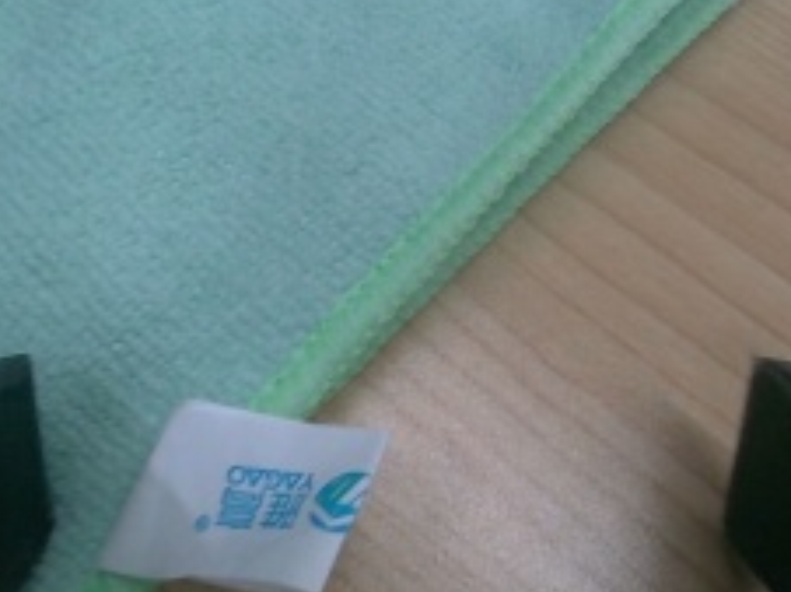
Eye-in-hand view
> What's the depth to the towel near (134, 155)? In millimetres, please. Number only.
123
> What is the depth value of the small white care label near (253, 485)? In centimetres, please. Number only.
9.9
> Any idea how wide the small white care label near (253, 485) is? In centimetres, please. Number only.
2.8
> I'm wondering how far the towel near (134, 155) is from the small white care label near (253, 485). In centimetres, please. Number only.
5.8
